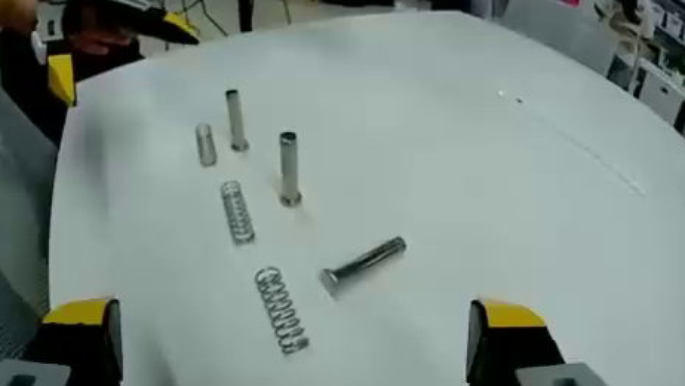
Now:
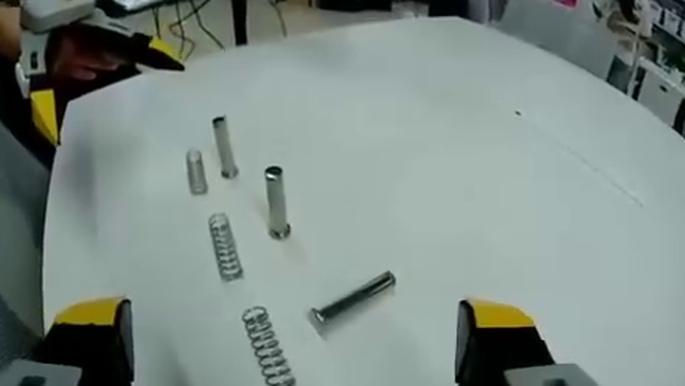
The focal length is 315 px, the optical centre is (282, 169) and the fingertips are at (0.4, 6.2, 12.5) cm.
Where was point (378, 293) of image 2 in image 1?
[389, 256]
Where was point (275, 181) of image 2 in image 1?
[289, 147]
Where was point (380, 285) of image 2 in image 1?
[390, 249]
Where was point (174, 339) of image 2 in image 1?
[183, 308]
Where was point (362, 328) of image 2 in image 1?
[373, 292]
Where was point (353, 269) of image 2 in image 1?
[363, 235]
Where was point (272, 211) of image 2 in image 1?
[284, 178]
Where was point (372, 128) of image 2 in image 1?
[379, 108]
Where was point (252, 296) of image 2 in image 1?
[265, 258]
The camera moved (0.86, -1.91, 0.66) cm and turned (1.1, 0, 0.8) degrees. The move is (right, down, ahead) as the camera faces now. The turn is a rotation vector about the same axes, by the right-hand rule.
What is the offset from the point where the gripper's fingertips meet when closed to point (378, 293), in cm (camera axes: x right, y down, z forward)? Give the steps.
Match in image 1: (389, 256)
Lens distortion: too large to triangulate
Depth by eye ≈ 18.5 cm
Right of the camera ≈ 6.2 cm
Down from the camera ≈ 7.9 cm
From the fingertips = (right, down, depth) - fingertips = (6.2, 7.9, 18.5) - (0.4, 6.2, 12.5) = (5.8, 1.7, 6.0) cm
Between the fingers? no
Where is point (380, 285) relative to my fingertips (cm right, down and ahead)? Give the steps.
Match in image 1: (390, 249)
Lens distortion: too large to triangulate
Depth by eye ≈ 18.1 cm
Right of the camera ≈ 6.1 cm
Down from the camera ≈ 7.2 cm
From the fingertips = (right, down, depth) - fingertips = (6.1, 7.2, 18.1) - (0.4, 6.2, 12.5) = (5.7, 1.0, 5.6) cm
Between the fingers? no
